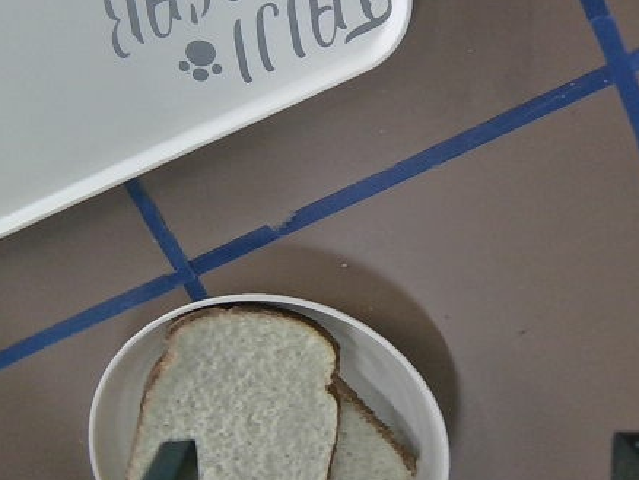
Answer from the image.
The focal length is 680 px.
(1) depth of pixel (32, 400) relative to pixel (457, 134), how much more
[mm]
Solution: roughly 87mm
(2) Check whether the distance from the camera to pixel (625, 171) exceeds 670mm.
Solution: nope
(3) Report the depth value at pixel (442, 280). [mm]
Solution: roughly 360mm
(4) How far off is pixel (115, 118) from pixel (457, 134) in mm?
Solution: roughly 174mm
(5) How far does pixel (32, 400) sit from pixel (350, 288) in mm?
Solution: roughly 207mm
